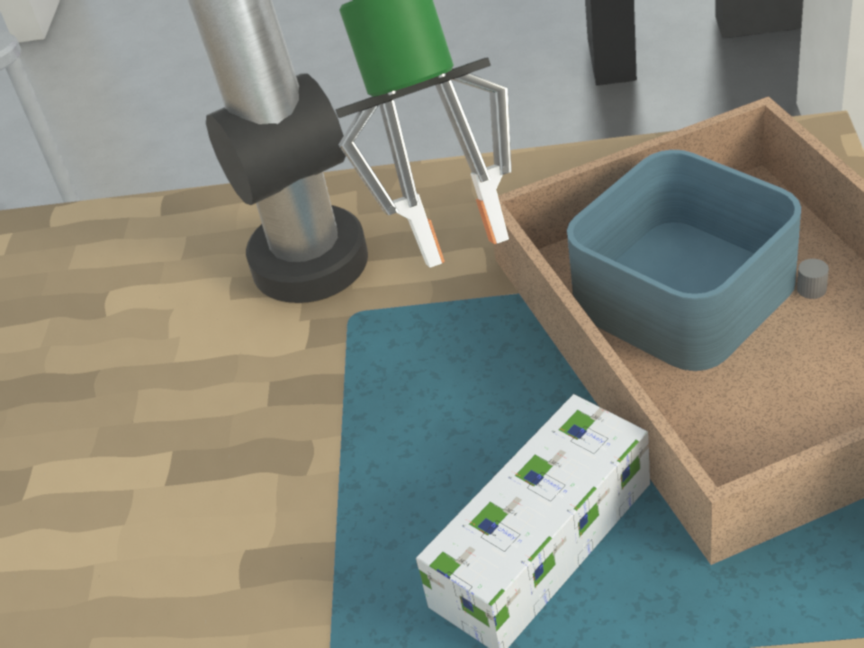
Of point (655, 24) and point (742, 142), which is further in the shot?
point (655, 24)

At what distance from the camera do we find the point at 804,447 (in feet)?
3.35

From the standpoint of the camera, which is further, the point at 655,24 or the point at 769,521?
the point at 655,24

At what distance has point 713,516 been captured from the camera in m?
0.92

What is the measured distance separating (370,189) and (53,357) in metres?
0.52

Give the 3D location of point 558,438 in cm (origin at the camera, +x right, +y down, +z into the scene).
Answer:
(9.7, 8.8, 98.3)

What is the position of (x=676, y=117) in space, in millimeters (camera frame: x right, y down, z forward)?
(472, -399, 2470)

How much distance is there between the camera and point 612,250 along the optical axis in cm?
119.5

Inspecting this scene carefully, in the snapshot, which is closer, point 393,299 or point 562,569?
point 562,569

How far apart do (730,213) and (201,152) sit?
1633mm

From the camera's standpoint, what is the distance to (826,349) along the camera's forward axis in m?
1.09

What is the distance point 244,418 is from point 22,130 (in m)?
1.85

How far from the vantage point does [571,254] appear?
1.12 metres

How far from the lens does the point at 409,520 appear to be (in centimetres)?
102.9

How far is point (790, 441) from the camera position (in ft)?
3.37

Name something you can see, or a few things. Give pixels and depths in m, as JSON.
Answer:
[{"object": "cap", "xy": [812, 278], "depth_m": 1.123}, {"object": "bin", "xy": [686, 250], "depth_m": 1.204}]

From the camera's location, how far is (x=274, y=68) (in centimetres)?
110.4

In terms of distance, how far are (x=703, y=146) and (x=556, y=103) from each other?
1350 millimetres
